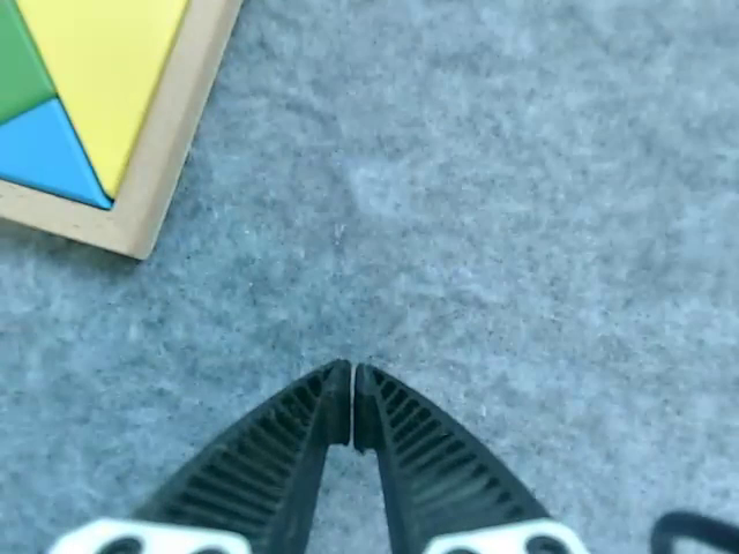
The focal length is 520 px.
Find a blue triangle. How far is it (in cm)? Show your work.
Position in the image: (42, 155)
Endpoints: (19, 184), (84, 151)
Size in pixels = √((84 − 19)² + (184 − 151)²) = 73 px
True size ≈ 1.9 cm
Distance from the camera = focal length × true size ÷ size in pixels = 520 × 1.9 ÷ 73 = 13.5 cm
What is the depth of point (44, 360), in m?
0.136
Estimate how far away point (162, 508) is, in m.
0.079
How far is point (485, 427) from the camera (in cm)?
13.3
